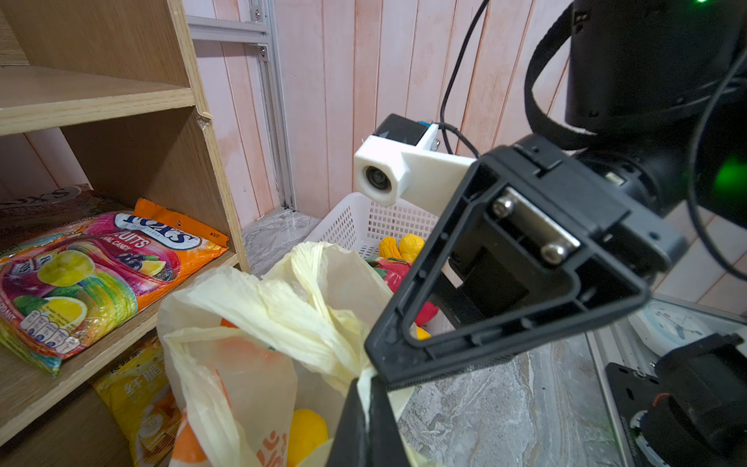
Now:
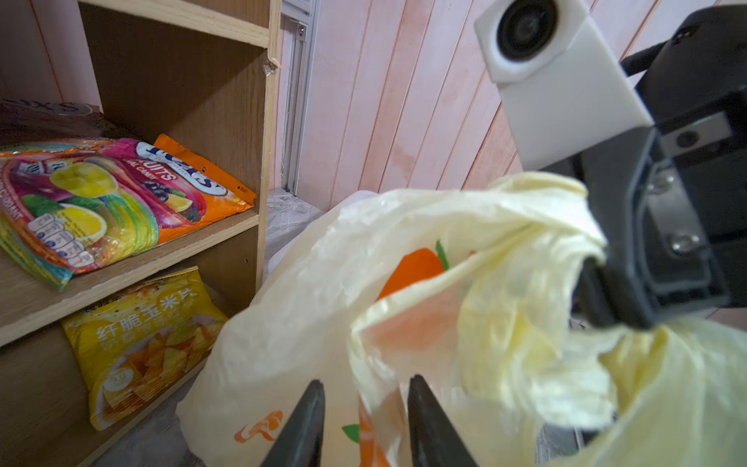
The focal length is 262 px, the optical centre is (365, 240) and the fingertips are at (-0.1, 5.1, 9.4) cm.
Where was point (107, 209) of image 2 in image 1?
[86, 292]
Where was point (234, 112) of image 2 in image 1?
[188, 167]
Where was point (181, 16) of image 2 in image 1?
[93, 112]
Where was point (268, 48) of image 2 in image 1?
[196, 105]
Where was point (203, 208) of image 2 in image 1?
[177, 265]
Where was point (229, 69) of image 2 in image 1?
[172, 130]
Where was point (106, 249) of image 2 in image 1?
[89, 329]
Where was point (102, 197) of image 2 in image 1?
[81, 282]
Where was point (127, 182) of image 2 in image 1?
[103, 260]
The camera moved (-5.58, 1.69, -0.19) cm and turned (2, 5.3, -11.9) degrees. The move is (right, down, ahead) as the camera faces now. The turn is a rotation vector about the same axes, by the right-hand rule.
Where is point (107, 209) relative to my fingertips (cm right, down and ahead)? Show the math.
In image 1: (86, 292)
Lens distortion: small
Without the rotation = (86, 292) rotated by (-2, -5.3, 11.9) degrees = (21, 239)
Parallax in x = 21 - 107 = -86 px
Pixels from centre = 21 - 365 = -344 px
Depth = (focal length × move right - pixels from centre × move ahead) / parallax = (262 × (-5.58) - (-344) × (-0.19)) / (-86) = (-1461.96 - 65.36) / (-86) = -1527.32 / (-86) = 17.8 cm
Right of the camera = (x - centre x) × depth / focal length = (107 - 365) × 17.8 / 262 = -17.5 cm
Down from the camera = (y - centre y) × depth / focal length = (209 - 240) × 17.8 / 262 = -2.1 cm
Offset = (right, down, depth) - fingertips = (-17.5, -2.1, 17.8) - (-0.1, 5.1, 9.4) = (-17.4, -7.2, 8.4) cm
Is that point where the fingertips would close? no
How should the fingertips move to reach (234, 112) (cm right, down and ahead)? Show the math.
In image 1: (188, 167)
Lens distortion: small
Without the rotation = (188, 167) rotated by (-2, -5.3, 11.9) degrees = (172, 133)
Parallax in x = 172 - 234 = -62 px
Pixels from centre = 172 - 365 = -193 px
Depth = (focal length × move right - pixels from centre × move ahead) / parallax = (262 × (-5.58) - (-193) × (-0.19)) / (-62) = (-1461.96 - 36.67) / (-62) = -1498.63 / (-62) = 24.2 cm
Right of the camera ≈ -12.1 cm
Down from the camera ≈ -11.1 cm
Offset = (right, down, depth) - fingertips = (-12.1, -11.1, 24.2) - (-0.1, 5.1, 9.4) = (-12.0, -16.2, 14.8) cm
Is that point where the fingertips would close? no
